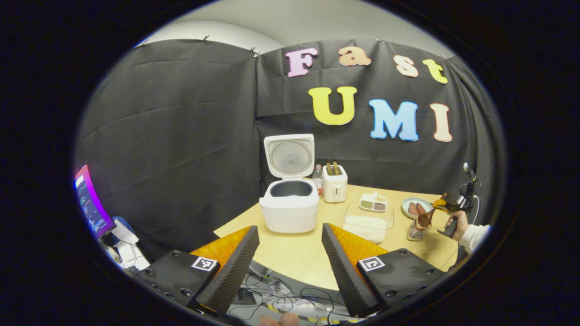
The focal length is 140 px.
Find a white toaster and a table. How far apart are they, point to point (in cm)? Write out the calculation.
White toaster: at (335, 184), depth ≈ 77.9 cm
Table: at (299, 253), depth ≈ 47.4 cm
Gap across the image ≈ 35.3 cm
Depth gap = 77.9 − 47.4 = 30.5 cm
Total distance = √(gap across the image² + depth gap²) = √(35.3² + 30.5²) = 46.7 cm
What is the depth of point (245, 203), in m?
1.232
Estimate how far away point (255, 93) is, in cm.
126.0
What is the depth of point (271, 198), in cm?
58.5
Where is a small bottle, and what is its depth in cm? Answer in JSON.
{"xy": [318, 178], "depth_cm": 84.7}
